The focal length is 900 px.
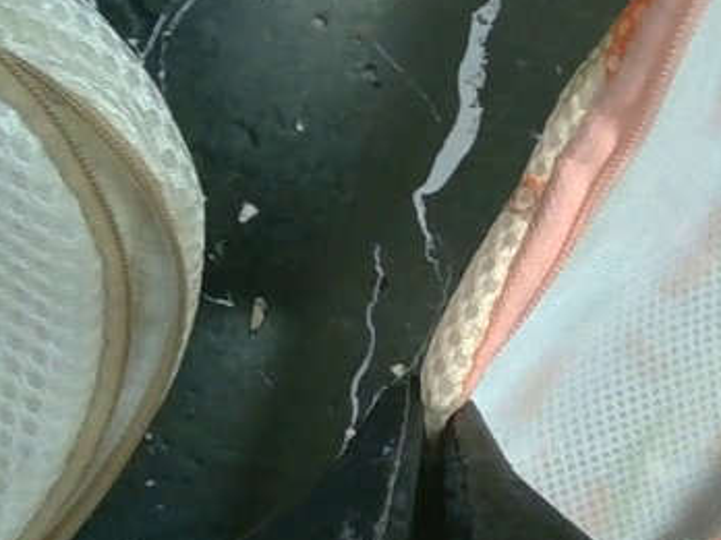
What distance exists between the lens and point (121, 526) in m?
0.219

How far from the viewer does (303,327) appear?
212 millimetres

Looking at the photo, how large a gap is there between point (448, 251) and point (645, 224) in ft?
0.163

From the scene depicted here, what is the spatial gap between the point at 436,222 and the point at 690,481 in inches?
4.26

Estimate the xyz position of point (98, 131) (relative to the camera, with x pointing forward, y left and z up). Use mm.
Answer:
(161, 45, 24)

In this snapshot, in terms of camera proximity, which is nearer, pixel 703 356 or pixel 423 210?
pixel 423 210

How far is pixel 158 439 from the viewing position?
21.4cm

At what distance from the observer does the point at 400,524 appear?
0.090 metres

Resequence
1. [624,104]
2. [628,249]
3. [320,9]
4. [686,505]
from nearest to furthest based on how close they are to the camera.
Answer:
[624,104]
[320,9]
[628,249]
[686,505]

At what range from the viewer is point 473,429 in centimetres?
11.9

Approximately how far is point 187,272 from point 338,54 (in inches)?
2.30

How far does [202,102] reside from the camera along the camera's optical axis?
0.637 ft

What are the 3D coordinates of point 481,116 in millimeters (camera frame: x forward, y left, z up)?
(204, -28, 35)

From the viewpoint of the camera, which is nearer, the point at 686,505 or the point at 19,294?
the point at 19,294

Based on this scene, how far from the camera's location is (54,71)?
159mm

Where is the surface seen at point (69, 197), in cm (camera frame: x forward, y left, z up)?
(15.6, 4.8, 1.2)

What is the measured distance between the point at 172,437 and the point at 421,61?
0.342 feet

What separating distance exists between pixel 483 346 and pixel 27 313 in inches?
3.34

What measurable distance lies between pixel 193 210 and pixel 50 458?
0.055 m

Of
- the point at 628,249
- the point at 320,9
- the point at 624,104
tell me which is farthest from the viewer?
the point at 628,249

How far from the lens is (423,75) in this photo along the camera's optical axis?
19.9 centimetres

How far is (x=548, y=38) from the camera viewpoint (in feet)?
0.660
